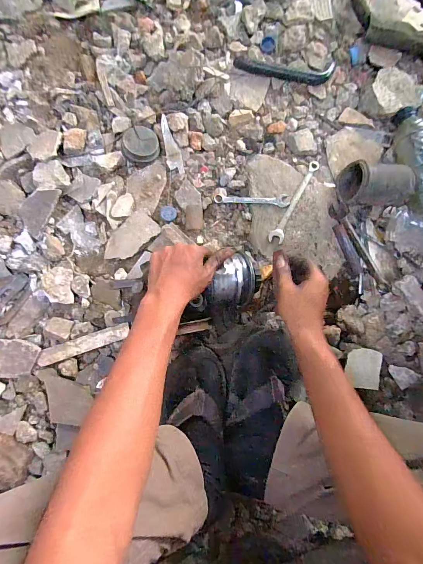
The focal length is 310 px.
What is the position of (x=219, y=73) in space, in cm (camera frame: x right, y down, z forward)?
(1.5, -41.6, 61.3)

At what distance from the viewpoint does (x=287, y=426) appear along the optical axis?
1.461 feet

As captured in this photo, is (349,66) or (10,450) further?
(349,66)

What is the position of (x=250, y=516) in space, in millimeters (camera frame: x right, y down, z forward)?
(51, 304, 398)

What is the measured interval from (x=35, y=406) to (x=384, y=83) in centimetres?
88.6

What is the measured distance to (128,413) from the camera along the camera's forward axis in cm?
28.9

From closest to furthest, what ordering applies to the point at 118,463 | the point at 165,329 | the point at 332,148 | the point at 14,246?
the point at 118,463, the point at 165,329, the point at 14,246, the point at 332,148

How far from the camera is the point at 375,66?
640 millimetres

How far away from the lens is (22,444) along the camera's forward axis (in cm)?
50.0

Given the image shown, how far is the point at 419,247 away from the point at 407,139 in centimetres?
21.2

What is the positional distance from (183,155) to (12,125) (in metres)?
0.323

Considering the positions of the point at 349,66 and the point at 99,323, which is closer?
the point at 99,323

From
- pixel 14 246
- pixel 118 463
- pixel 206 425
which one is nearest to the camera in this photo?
pixel 118 463

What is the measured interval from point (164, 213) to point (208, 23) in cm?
42.3

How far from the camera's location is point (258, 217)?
59.2 centimetres

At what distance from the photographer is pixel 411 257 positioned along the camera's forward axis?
0.612m

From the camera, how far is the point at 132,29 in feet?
2.057

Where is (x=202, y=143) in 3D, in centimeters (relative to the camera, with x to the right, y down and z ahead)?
(-1.9, -27.5, 61.0)

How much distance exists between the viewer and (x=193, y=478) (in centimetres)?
38.4

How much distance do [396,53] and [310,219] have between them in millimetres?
409

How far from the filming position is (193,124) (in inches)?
23.84

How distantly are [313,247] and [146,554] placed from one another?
1.673 feet

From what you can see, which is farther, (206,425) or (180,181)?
(180,181)
